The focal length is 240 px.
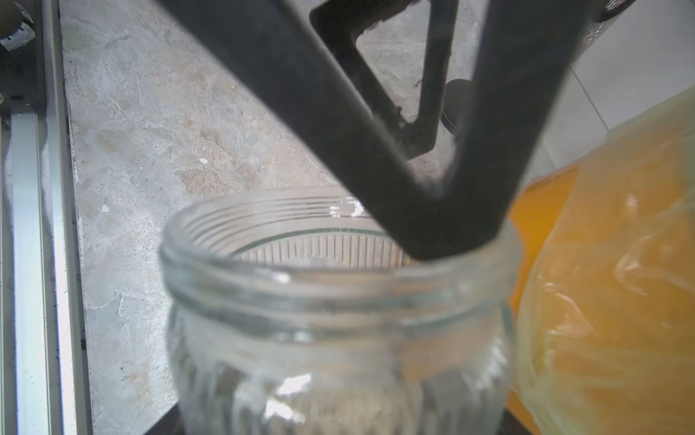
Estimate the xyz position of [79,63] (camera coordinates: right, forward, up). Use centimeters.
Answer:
(-32.1, 30.4, 19.4)

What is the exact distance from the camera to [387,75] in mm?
433

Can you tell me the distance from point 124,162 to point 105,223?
70 millimetres

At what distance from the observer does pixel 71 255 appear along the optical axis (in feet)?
0.81

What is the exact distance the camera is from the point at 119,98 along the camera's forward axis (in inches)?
11.96

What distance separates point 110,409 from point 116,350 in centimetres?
4.6

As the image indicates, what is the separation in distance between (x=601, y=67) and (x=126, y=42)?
0.69 metres

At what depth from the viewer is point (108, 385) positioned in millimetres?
224

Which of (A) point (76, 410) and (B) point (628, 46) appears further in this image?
(B) point (628, 46)

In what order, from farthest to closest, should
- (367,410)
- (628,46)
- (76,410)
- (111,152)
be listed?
(628,46)
(111,152)
(76,410)
(367,410)

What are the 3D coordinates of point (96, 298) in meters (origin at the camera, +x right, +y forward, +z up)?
(-0.238, 0.241, -0.063)

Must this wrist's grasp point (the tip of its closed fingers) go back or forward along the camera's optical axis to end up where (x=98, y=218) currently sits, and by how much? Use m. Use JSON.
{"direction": "forward", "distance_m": 0.166}

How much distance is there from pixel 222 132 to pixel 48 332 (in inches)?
10.10

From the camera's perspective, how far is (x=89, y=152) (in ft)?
0.91

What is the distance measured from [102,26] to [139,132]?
0.536ft

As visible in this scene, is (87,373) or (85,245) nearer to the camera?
(87,373)

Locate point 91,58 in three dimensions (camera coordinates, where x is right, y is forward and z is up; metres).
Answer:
(-0.312, 0.310, 0.203)

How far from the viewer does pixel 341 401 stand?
0.485ft

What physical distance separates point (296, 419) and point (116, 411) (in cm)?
26.3

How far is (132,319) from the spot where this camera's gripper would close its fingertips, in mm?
255

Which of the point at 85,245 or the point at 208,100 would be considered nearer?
the point at 85,245

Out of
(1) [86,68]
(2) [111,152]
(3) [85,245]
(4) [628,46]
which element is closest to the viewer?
(3) [85,245]

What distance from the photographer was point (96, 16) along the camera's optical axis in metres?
0.33

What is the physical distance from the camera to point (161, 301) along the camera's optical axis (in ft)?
0.83

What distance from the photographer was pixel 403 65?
17.76 inches

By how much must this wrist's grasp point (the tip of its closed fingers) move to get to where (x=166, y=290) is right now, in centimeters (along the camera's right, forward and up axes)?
(-18.0, 16.0, -0.9)

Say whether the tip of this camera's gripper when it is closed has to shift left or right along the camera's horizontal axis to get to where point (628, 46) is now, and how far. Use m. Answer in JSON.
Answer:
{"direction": "right", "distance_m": 0.415}
